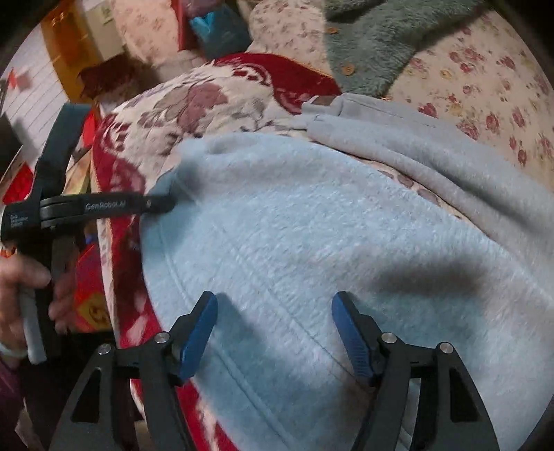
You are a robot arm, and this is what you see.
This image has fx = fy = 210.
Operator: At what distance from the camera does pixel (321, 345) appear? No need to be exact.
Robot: about 10 centimetres
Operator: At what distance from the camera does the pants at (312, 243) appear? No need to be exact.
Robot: about 13 centimetres
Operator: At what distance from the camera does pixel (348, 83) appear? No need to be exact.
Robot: about 29 centimetres
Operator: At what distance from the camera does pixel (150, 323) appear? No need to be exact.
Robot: about 14 centimetres
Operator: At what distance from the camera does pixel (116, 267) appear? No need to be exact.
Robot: about 20 centimetres
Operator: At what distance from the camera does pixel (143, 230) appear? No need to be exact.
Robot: about 18 centimetres
